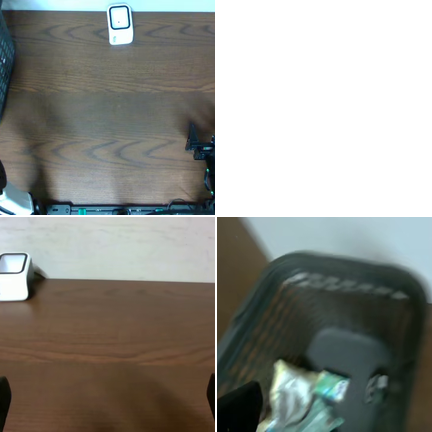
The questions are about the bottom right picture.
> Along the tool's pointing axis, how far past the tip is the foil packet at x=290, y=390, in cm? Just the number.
22.9
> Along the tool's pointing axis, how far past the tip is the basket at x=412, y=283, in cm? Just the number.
24.2
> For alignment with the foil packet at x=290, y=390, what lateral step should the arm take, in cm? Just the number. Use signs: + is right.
-13.1
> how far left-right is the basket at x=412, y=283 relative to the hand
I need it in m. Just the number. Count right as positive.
+0.096
